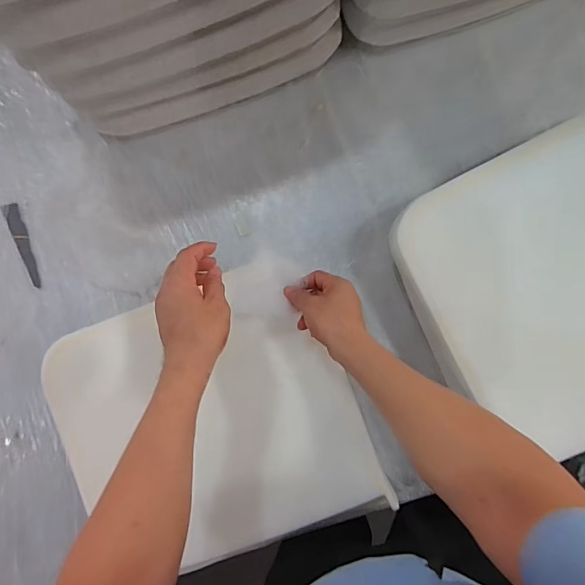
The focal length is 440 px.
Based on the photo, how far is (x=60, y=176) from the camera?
0.755 meters

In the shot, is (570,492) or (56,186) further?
(56,186)

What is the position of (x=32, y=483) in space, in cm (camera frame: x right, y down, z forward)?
(-45.2, 33.3, 73.9)

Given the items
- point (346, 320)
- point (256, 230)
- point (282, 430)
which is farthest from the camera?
point (256, 230)

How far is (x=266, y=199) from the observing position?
0.749 metres

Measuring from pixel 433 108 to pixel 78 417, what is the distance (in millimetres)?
752

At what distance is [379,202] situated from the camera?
729 millimetres

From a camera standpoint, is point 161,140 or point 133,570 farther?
point 161,140

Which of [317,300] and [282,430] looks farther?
[282,430]

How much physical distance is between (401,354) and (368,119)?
1.294 feet

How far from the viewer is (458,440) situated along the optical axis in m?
0.397

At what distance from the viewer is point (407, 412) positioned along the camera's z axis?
442mm

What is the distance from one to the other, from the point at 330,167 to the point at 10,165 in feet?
1.820

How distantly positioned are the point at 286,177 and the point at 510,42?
407 mm

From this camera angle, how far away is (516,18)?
72.0 centimetres

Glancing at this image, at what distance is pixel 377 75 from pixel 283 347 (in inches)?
18.90

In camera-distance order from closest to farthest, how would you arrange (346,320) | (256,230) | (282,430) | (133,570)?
(133,570) → (346,320) → (282,430) → (256,230)

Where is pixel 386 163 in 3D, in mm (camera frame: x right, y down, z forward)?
(155, -212, 736)

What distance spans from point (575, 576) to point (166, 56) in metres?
0.693

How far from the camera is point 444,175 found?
718 millimetres

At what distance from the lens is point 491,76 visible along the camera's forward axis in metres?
0.716

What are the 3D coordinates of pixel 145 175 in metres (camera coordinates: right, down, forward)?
(-0.256, -0.201, 0.763)

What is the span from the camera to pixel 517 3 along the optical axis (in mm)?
706
